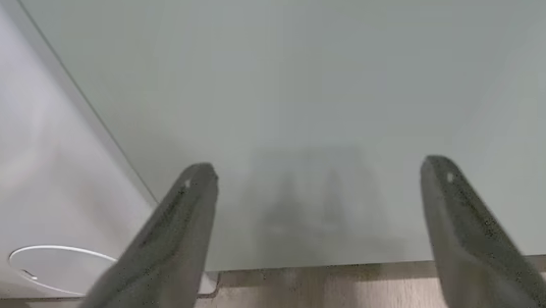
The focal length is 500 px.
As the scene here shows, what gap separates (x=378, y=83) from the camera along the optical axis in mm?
252

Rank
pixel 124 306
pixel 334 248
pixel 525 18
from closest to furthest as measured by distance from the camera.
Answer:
pixel 124 306, pixel 525 18, pixel 334 248

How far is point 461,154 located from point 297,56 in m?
0.126

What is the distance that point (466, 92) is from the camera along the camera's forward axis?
25.4cm

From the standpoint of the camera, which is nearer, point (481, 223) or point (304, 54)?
point (481, 223)

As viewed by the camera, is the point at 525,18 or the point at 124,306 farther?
the point at 525,18

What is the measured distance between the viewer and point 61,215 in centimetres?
38.6

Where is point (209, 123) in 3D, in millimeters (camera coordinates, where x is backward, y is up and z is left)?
(-289, 17, 36)

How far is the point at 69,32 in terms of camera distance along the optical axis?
9.45 inches

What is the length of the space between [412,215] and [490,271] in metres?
0.293

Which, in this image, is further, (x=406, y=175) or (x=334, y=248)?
(x=334, y=248)

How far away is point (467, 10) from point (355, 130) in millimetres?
96

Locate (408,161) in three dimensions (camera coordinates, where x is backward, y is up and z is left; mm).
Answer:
(-305, -5, -84)

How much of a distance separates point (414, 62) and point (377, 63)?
0.72 inches

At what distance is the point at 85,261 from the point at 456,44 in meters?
0.363

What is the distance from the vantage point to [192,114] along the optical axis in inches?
11.12

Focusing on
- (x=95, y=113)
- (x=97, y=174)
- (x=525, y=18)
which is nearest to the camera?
(x=525, y=18)

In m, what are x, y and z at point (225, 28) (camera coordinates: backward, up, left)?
(-0.231, 0.058, 0.022)

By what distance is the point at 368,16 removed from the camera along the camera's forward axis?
219 millimetres

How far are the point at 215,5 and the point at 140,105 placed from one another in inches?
3.33

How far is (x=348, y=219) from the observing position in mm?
368

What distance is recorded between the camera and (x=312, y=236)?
1.276 ft

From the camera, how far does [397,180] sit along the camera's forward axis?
12.70 inches
